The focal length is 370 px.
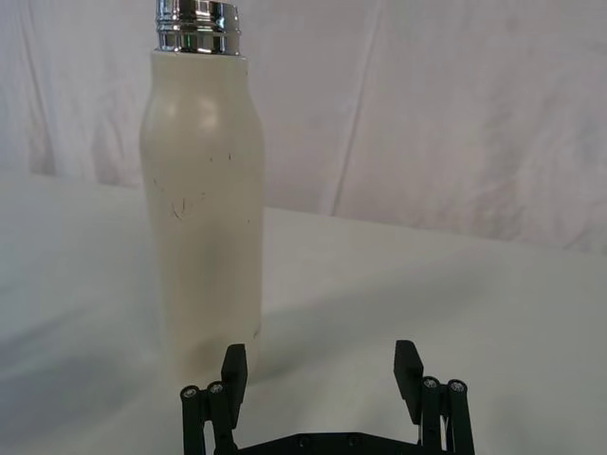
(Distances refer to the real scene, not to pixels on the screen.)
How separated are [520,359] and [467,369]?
4.9 cm

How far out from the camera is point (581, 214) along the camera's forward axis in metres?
0.523

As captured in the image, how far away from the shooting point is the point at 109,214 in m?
0.497

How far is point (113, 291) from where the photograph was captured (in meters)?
0.342

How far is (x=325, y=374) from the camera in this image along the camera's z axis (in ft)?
0.878

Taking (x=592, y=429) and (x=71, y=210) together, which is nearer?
(x=592, y=429)

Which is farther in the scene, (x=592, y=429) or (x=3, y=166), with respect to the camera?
(x=3, y=166)

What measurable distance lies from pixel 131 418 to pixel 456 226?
0.491 meters

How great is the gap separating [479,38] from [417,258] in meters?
0.290

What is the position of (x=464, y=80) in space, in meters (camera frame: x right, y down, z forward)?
(0.206, -0.201, 0.486)

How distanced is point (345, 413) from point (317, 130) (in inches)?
15.98

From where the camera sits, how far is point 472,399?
25.5 cm

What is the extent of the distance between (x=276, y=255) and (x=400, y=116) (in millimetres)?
266

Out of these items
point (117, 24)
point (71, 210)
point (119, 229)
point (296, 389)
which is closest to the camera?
point (296, 389)

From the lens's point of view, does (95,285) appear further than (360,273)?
No

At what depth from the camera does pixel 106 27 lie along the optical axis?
0.560 m

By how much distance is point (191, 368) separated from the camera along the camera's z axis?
0.230m

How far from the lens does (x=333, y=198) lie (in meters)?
0.580

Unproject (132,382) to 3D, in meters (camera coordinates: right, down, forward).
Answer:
(-0.117, 0.100, 0.250)

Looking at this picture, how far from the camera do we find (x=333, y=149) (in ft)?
1.805

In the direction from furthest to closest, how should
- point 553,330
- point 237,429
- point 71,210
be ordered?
point 71,210 → point 553,330 → point 237,429

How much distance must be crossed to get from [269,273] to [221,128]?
230 millimetres

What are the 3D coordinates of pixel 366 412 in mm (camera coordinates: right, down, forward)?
(39, 116, 240)
